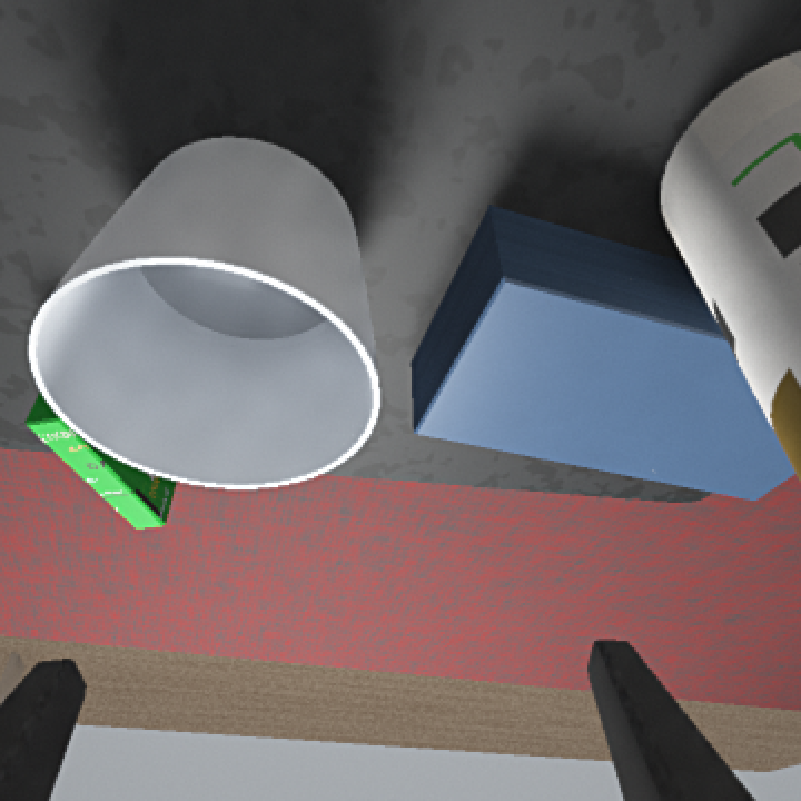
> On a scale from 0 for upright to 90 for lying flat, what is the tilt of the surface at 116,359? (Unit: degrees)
7°
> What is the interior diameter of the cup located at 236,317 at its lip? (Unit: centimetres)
7.0 centimetres
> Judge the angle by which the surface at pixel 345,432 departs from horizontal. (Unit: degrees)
85°
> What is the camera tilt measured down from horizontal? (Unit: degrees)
41°
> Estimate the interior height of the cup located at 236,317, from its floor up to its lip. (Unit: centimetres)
4.9 centimetres
